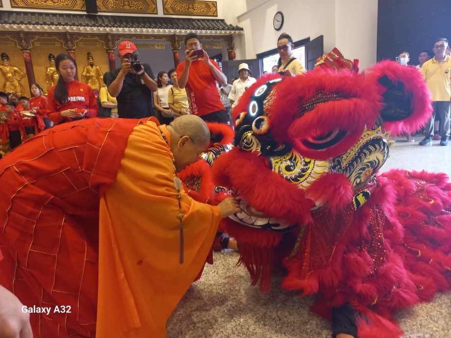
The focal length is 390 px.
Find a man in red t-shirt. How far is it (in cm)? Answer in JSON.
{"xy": [201, 82], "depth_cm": 328.7}
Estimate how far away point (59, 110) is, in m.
3.235
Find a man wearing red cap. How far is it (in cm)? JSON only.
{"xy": [132, 84], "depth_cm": 314.9}
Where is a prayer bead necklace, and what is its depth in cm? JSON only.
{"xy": [179, 198], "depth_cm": 161.8}
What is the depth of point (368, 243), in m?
1.793
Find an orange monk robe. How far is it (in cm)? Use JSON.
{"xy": [147, 241], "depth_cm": 163.5}
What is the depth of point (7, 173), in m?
1.590
